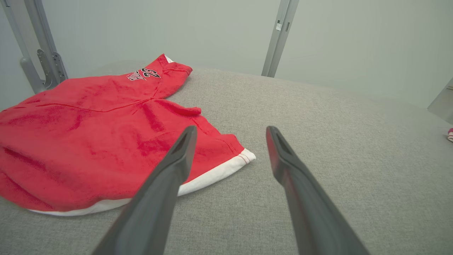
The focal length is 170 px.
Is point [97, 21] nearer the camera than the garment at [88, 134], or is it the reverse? The garment at [88, 134]
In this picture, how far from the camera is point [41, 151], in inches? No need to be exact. 6 inches
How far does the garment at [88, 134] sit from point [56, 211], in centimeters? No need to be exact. 10 centimeters
